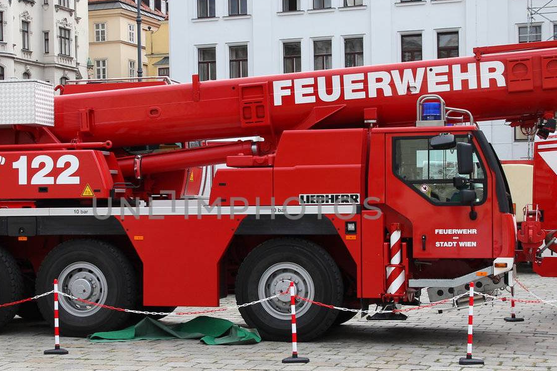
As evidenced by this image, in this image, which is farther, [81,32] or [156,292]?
[81,32]

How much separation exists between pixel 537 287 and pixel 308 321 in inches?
428

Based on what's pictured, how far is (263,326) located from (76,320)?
2511mm

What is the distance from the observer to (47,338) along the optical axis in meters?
12.9

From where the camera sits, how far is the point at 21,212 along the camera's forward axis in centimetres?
1291

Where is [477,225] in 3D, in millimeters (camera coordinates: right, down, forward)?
(2321, 474, 11724)

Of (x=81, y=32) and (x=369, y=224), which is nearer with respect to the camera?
(x=369, y=224)

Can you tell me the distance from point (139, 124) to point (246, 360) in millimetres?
4005

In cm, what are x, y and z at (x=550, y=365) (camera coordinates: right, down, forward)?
(287, 190, 1062)

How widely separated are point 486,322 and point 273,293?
4075 mm

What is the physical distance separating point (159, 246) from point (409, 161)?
330 centimetres

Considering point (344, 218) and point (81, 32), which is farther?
point (81, 32)

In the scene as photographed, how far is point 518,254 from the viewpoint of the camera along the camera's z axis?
12702mm

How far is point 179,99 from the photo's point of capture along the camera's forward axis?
1333 cm

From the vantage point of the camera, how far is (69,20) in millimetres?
68172

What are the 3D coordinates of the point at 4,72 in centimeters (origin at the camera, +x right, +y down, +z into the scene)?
(-1701, -702, 6118)

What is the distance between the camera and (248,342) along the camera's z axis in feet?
39.9

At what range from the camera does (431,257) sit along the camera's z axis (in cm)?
1186

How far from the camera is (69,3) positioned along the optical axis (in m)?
68.3

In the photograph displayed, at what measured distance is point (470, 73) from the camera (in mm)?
12562

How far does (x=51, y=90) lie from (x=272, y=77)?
10.1 feet
